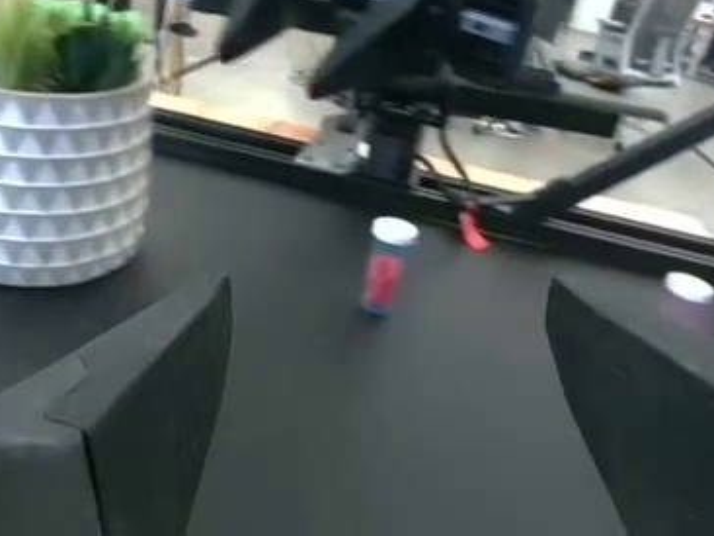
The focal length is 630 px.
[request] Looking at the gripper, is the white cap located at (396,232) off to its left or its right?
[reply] Right.
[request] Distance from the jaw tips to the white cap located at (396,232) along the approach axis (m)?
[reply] 0.281 meters.
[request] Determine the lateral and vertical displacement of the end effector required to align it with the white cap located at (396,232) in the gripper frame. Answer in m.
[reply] 0.029 meters to the right; 0.111 meters down.
